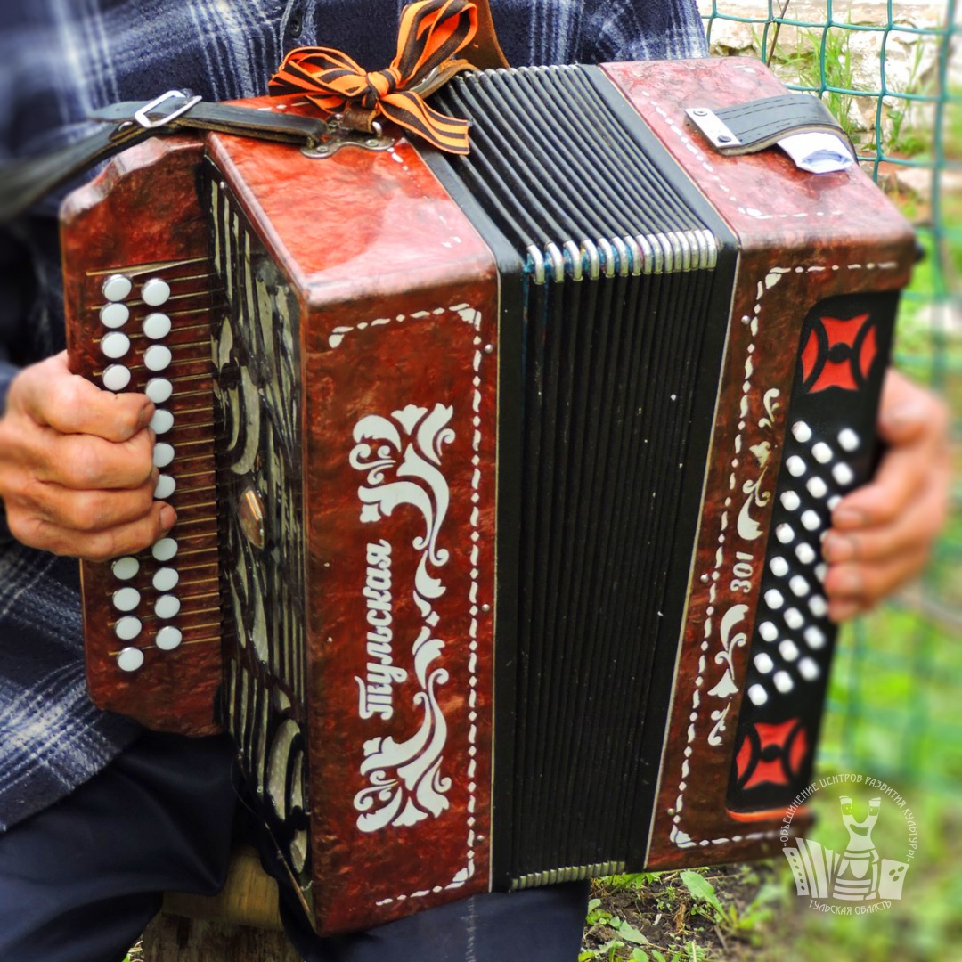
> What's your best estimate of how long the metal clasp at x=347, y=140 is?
4.9 cm
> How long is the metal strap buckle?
3.5 cm
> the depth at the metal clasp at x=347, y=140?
104.8 cm
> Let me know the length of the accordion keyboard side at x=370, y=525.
40.0 cm
